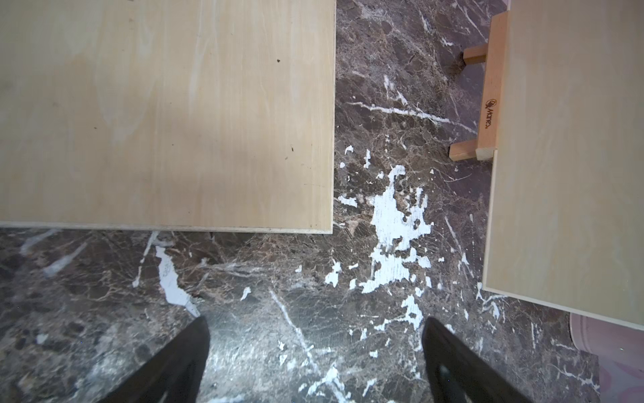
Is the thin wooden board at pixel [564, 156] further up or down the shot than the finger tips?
up

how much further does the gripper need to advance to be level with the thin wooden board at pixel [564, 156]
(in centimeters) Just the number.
16

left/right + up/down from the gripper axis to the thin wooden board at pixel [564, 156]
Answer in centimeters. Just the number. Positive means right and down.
(26, -2)

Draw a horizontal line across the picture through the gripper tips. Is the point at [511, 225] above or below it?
above

